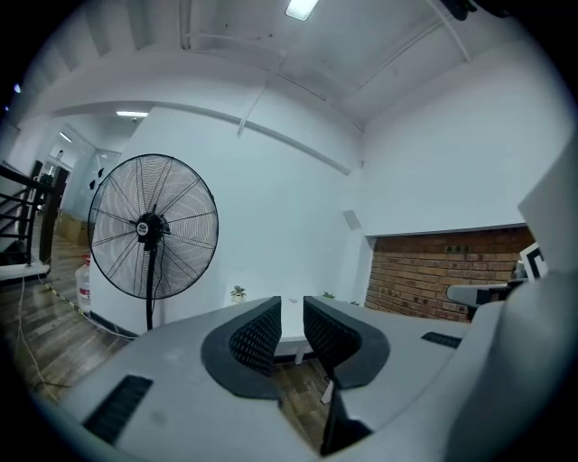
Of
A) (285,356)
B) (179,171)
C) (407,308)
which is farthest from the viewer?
(285,356)

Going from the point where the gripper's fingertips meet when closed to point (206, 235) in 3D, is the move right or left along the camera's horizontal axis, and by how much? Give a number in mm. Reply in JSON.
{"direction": "left", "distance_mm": 456}

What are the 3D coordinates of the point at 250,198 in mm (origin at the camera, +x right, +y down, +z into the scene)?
(-309, -260, 1006)

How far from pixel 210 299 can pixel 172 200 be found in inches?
27.74

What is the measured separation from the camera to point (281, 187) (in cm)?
110.9

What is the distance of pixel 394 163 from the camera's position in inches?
41.49

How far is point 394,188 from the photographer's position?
1.034 meters

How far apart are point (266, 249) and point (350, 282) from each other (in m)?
0.861

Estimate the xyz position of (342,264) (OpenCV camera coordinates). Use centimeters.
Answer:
(52.6, 33.7, 132.0)

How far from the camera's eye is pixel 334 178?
1349mm

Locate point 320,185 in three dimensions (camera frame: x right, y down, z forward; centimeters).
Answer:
(28.2, -45.1, 126.8)

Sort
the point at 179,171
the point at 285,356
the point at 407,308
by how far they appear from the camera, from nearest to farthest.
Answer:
the point at 179,171, the point at 407,308, the point at 285,356

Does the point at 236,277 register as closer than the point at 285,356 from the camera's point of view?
Yes

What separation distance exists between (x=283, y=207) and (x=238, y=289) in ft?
2.279

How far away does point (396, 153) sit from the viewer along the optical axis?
1.031 m

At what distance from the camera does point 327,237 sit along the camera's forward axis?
49.72 inches

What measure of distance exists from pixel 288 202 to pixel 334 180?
1.961ft

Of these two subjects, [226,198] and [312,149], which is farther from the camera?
[312,149]

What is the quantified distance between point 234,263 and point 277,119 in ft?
4.319

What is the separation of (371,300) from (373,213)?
85.3cm

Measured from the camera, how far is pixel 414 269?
0.860m

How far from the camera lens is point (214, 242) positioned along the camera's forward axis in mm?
663

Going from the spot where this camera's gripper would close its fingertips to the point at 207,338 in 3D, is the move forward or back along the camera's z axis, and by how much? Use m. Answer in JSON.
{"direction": "back", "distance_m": 0.060}

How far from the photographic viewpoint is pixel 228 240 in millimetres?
929

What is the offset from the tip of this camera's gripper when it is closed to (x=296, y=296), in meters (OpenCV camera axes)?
(0.039, 0.481, 0.953)

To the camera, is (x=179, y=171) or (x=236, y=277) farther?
(x=236, y=277)

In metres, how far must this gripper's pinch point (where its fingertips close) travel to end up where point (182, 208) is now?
0.786
